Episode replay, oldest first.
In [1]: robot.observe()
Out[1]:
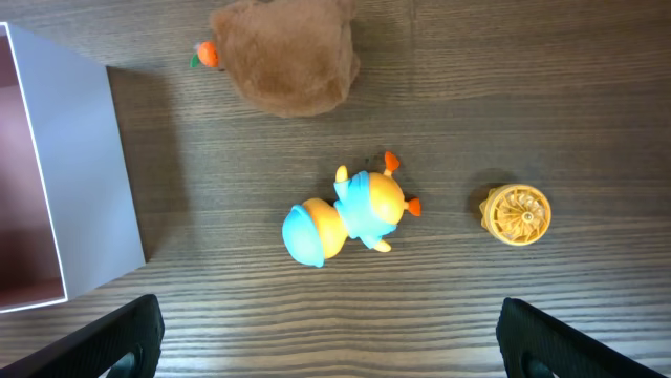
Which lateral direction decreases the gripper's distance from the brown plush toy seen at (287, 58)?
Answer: Left
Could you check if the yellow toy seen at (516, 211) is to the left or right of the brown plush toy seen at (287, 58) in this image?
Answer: Right
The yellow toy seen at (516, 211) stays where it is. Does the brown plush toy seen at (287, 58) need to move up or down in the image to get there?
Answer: Down
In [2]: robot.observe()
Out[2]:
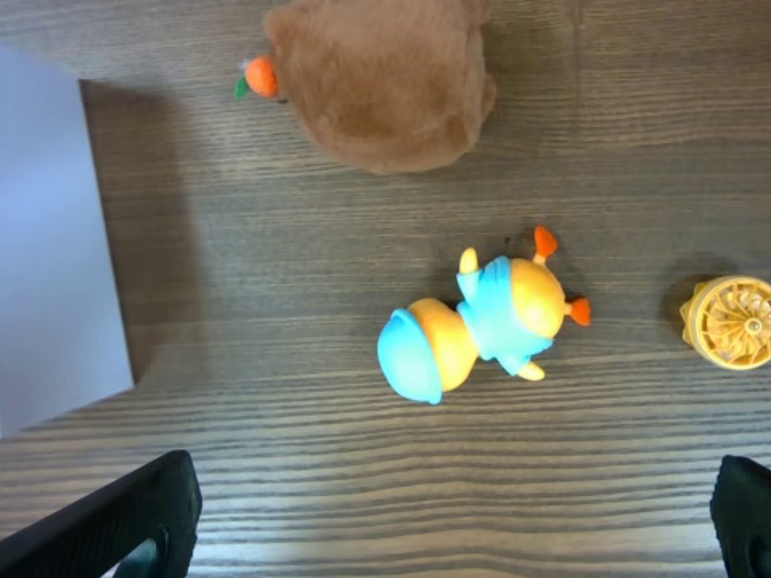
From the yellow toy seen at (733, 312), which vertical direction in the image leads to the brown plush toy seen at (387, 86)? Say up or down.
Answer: Up
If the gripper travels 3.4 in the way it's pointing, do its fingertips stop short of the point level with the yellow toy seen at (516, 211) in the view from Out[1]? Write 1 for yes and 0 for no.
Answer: 1
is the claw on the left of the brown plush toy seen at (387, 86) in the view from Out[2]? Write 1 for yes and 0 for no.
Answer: 0
